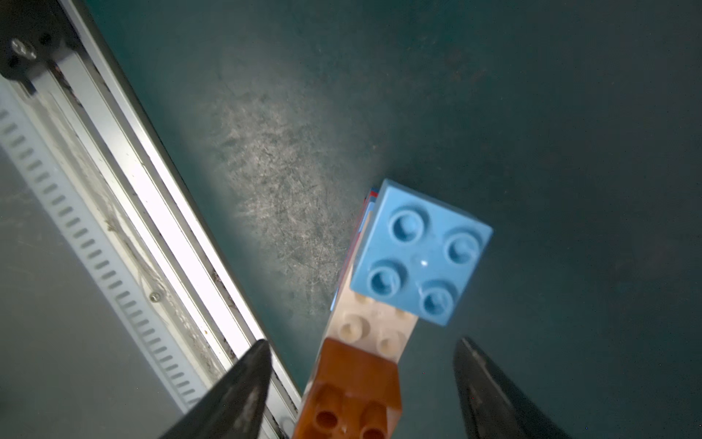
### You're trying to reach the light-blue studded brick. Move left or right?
Easy: right.

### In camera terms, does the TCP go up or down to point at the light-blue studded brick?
Camera frame says up.

